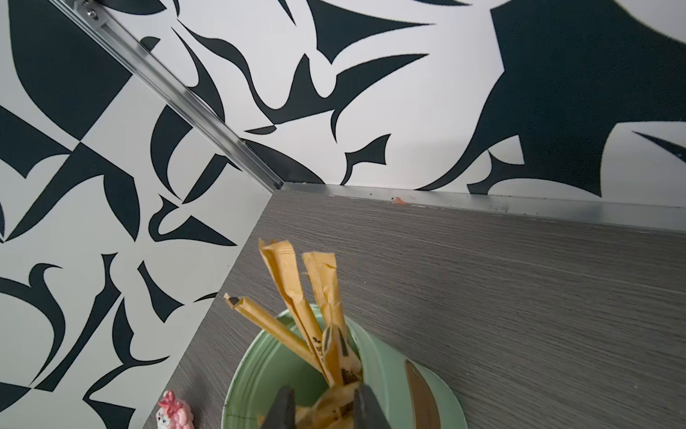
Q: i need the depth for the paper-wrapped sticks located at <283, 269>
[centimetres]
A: 14.7 cm
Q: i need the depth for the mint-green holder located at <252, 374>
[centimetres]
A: 20.8 cm
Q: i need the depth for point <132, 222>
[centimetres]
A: 50.2 cm
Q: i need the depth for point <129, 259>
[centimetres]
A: 50.4 cm
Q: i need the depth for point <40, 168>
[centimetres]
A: 41.7 cm
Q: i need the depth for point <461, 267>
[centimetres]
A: 32.4 cm
